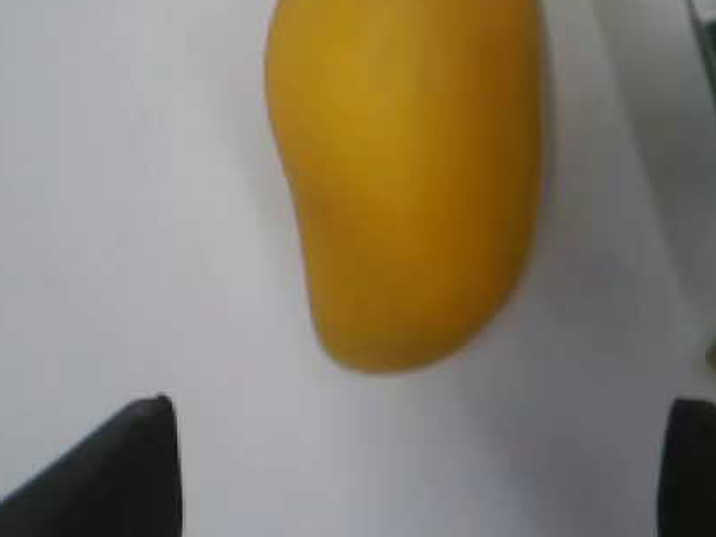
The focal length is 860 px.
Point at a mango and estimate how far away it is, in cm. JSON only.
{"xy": [406, 111], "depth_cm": 17.7}
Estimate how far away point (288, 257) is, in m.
0.239
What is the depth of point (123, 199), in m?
0.239
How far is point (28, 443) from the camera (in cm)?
25.5
